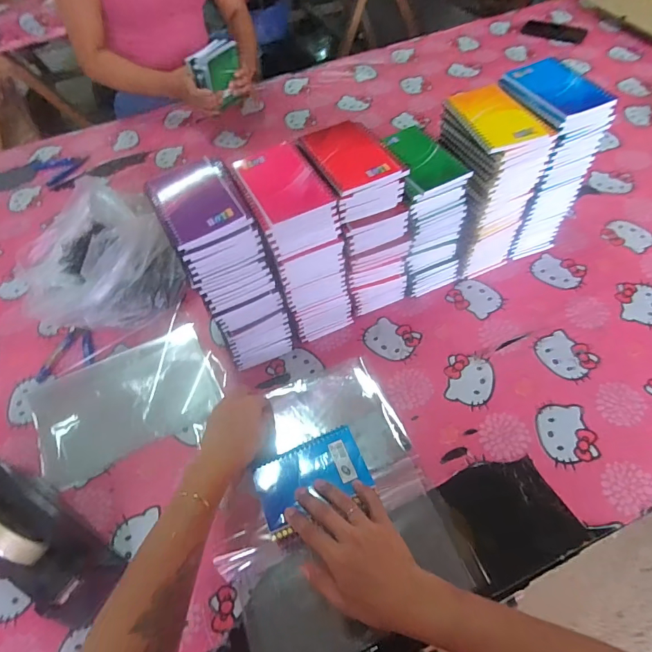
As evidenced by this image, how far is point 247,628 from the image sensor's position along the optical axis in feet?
1.592

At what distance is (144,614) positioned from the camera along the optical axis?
34.1 cm

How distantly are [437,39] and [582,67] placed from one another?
43.4 cm

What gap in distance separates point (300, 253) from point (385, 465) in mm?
303

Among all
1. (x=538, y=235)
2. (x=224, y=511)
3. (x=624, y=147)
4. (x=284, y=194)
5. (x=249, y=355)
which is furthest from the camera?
(x=624, y=147)

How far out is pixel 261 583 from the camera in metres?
0.511

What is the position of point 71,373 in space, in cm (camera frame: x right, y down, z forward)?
(-41.0, 7.6, 68.6)

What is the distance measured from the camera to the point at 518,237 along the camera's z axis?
0.716 metres

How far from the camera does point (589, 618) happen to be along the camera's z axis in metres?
1.226

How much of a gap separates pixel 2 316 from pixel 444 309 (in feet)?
2.518

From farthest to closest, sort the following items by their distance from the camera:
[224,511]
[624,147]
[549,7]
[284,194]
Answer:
[549,7] → [624,147] → [224,511] → [284,194]

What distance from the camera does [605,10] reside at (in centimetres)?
122.9

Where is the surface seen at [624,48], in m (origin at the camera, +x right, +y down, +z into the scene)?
(0.801, -0.743, 1.142)

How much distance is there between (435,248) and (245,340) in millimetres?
325

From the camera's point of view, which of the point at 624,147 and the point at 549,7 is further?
the point at 549,7

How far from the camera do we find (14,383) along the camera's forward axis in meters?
0.693

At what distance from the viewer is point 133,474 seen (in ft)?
1.944

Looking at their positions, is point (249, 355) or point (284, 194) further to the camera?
point (249, 355)

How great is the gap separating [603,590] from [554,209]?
1.241 meters

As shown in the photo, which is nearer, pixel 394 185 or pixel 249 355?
pixel 394 185

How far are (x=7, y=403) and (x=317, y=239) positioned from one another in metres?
0.558

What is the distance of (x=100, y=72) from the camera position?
3.337 feet

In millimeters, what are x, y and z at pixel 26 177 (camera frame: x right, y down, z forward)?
(-719, -356, 1022)
